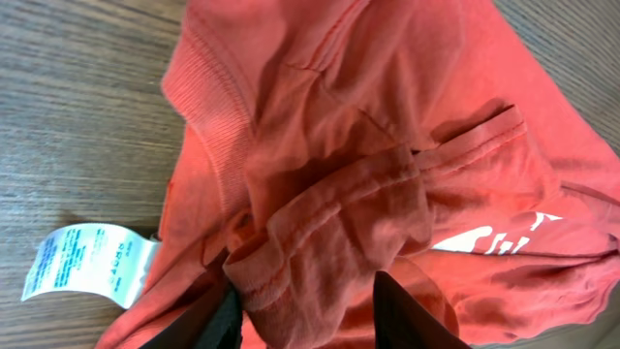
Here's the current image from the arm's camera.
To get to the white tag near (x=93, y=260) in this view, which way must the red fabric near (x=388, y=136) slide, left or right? Left.
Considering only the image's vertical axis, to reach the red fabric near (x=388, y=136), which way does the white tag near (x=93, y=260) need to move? Up.
